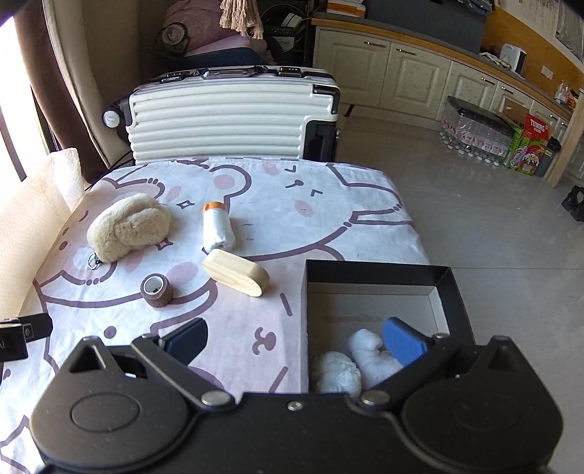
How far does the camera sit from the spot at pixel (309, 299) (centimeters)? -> Approximately 34.9 centimetres.
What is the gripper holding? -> Nothing that can be seen.
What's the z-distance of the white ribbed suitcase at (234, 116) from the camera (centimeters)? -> Maybe 52.2 centimetres.
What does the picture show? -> Dark gripper jaws with blue pads reach over a patterned cloth holding a few small objects and a black-and-white open box, with a suitcase and kitchen cabinets behind.
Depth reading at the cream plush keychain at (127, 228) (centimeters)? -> It's about 35.8 centimetres away.
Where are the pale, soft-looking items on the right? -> They are inside the open box with black edges.
